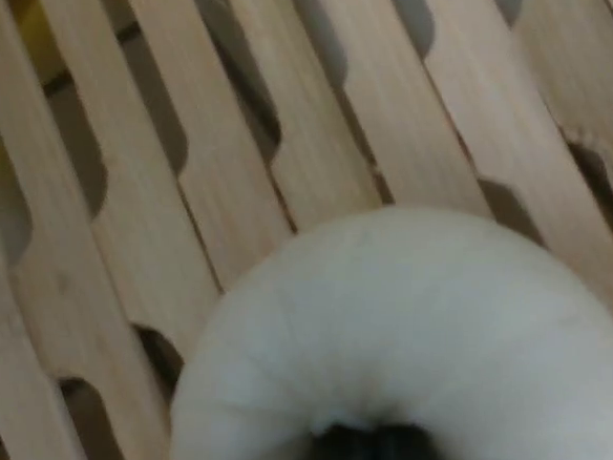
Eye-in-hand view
What's the distance between the spot at <320, 92> and the spot at <331, 416> (centimeters)? Answer in JSON.
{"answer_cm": 6.5}
the depth at the spot at <157, 292> (centimeters)? Answer in JSON.
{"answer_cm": 15.5}
How far does the spot at <320, 92> lie from the point of view of this shot (centimeters)? Answer in JSON.
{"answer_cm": 15.9}
